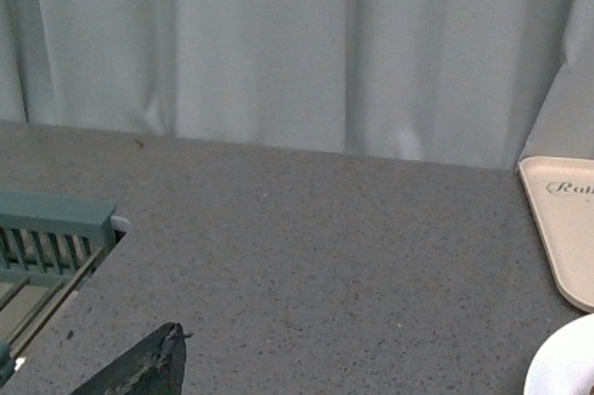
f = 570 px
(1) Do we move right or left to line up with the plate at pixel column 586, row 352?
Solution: Right.
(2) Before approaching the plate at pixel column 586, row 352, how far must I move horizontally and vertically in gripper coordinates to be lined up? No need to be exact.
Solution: Right 5 inches, down 7 inches.
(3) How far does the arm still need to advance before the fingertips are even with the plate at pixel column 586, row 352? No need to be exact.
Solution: 8 inches.
